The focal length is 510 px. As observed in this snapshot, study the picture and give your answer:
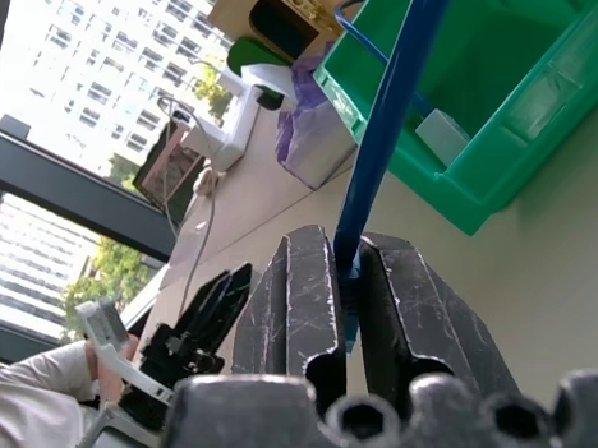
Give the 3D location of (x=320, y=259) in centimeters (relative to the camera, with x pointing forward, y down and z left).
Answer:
(8.0, 0.6, -0.3)

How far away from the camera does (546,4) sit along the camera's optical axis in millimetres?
274

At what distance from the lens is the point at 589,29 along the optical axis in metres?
0.215

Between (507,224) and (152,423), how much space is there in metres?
0.260

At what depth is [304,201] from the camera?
0.485 meters

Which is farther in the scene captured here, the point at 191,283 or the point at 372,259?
the point at 191,283

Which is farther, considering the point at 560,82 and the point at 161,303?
the point at 161,303

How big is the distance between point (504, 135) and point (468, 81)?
12.1cm

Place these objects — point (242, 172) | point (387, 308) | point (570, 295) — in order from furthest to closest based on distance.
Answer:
1. point (242, 172)
2. point (570, 295)
3. point (387, 308)

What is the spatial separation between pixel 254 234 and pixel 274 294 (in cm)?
49.7

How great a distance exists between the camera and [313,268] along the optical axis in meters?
0.077

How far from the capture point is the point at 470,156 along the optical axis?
23.5 cm

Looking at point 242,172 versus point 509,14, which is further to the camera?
point 242,172

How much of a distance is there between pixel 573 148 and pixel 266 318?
0.728 feet

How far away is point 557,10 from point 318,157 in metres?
0.217

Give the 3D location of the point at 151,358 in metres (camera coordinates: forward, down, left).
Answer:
(0.356, 0.095, 0.105)

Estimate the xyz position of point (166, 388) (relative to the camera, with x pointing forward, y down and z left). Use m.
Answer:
(0.348, 0.115, 0.092)

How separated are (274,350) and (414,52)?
4.7cm

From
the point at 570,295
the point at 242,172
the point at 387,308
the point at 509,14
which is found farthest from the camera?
the point at 242,172

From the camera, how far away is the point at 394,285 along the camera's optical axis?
0.074 meters

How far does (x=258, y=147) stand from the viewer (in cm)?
71.8

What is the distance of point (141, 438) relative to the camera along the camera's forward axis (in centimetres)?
32.9

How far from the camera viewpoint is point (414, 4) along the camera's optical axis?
7.3 centimetres
